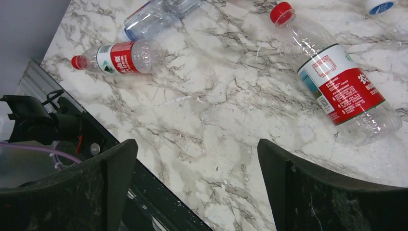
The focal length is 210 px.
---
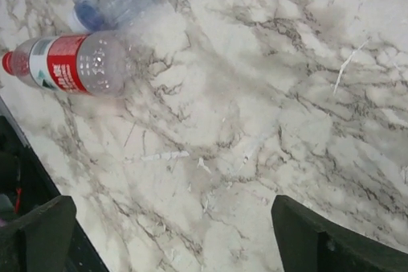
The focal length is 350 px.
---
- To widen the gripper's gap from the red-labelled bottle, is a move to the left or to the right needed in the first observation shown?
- left
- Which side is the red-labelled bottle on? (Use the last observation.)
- left
